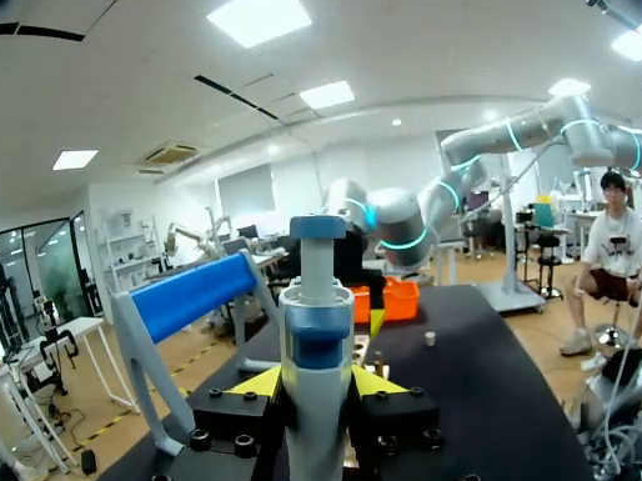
Input: What's the distance from my viewpoint to the spot at pixel 410,90?
A) 529.1cm B) 186.6cm C) 314.2cm D) 110.8cm
Output: C
Input: Give an estimate of the distance between the spot at pixel 125,347 and the spot at pixel 271,377.
A) 15.7cm B) 83.4cm C) 27.4cm D) 47.8cm
Output: C
Input: Camera distance of the spot at pixel 446,437?
A) 5.9cm B) 12.3cm C) 25.8cm D) 2.8cm
Output: C
Input: Distance from camera: which is greater, the spot at pixel 365,339 or the spot at pixel 201,173?
A) the spot at pixel 365,339 B) the spot at pixel 201,173
Output: B
